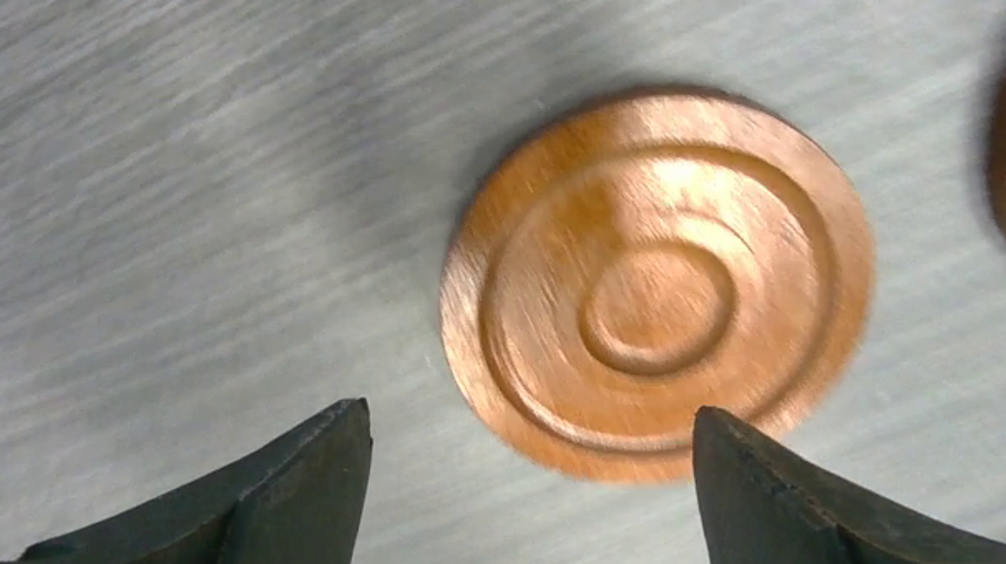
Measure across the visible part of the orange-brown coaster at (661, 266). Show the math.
True span: about 10.9 cm
Opposite edges: (457, 377), (852, 191)
Span in the image = sqrt((852 - 457)^2 + (377 - 191)^2) = 437 px
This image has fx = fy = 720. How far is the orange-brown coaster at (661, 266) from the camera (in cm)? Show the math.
Depth = focal length * true span / span in the image = 720 * 10.9 / 437 = 18.0 cm
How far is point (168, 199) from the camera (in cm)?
17.1
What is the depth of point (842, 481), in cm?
9.9
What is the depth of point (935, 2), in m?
0.16
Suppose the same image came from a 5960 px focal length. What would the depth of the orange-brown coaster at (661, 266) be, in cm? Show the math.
Depth = focal length * true span / span in the image = 5960 * 10.9 / 437 = 148.7 cm
